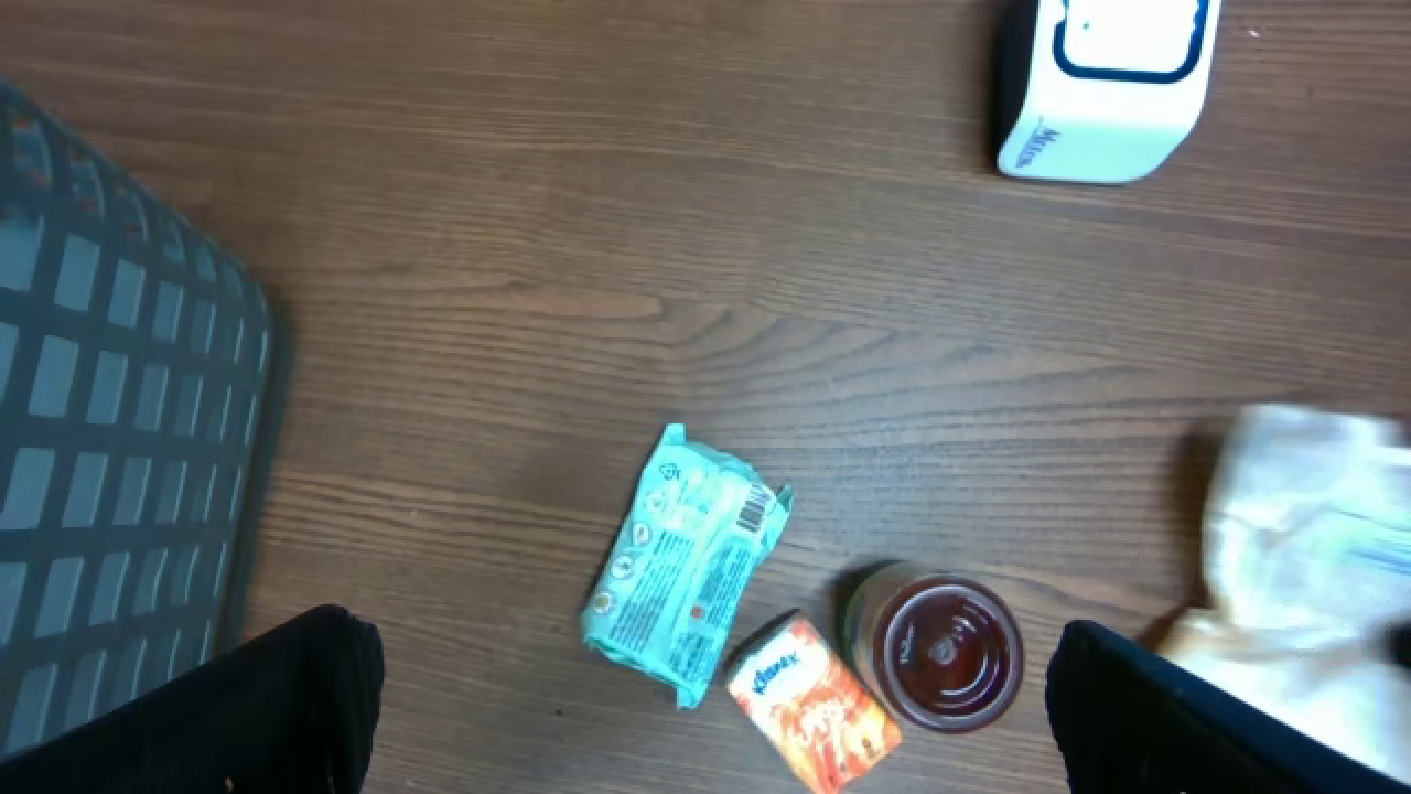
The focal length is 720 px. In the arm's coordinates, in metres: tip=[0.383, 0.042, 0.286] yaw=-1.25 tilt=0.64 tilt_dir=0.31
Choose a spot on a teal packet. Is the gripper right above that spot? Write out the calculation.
Teal packet: pixel (708, 517)
Going straight down, the gripper lands at: (701, 564)
Gap right in the picture: about 0.003 m
Gap up in the picture: about 0.023 m
Picture right, in the arm's axes = (cos(yaw), sin(yaw)) = (cos(-1.25), sin(-1.25)) = (0.315, -0.949)
Picture up, in the arm's axes = (-sin(yaw), cos(yaw)) = (0.949, 0.315)
Move = gap right * picture right + gap up * picture up = 0.003 * (0.315, -0.949) + 0.023 * (0.949, 0.315) = (0.023, 0.004) m
Goal = tip + move = (0.383, 0.042) + (0.023, 0.004) = (0.406, 0.046) m
Length of the move = sqrt(0.023^2 + 0.004^2) = 0.023 m
Lined up (within 0.02 m)? 0.023 >= 0.02, so no
